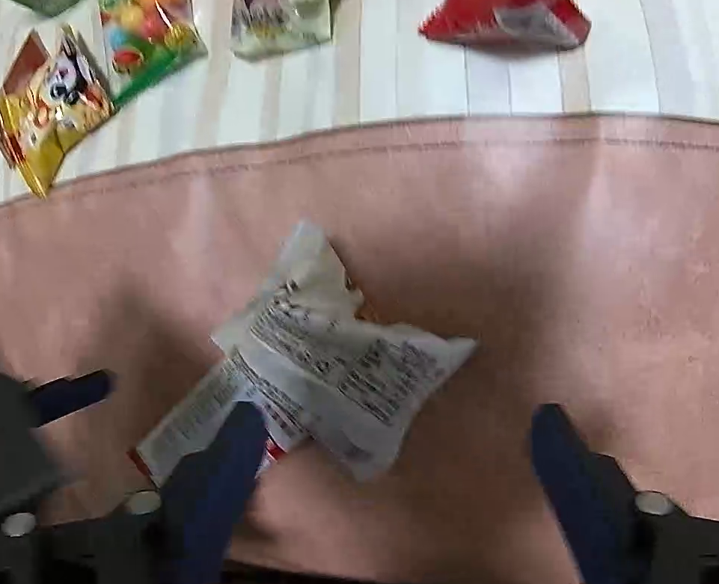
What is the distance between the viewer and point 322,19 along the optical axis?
18.7 cm

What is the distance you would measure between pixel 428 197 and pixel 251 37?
123 mm

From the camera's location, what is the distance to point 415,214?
182mm

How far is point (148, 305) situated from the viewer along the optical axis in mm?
240

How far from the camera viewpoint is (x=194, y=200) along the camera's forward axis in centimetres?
22.0

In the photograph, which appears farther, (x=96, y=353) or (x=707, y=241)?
(x=96, y=353)

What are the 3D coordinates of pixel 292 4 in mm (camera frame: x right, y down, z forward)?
(-34, -137, 189)

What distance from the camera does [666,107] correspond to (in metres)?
0.142

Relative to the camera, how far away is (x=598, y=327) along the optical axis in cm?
16.8

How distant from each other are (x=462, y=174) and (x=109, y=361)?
0.237 m

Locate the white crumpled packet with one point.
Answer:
(340, 358)

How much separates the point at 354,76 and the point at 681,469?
239mm

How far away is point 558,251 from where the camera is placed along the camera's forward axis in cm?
16.5

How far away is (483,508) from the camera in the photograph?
0.717ft

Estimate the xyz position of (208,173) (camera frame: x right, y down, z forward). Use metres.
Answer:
(-0.075, -0.058, 0.215)

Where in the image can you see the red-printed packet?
(209,418)

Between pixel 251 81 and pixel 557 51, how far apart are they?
0.140 m

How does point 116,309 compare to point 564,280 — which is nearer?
point 564,280
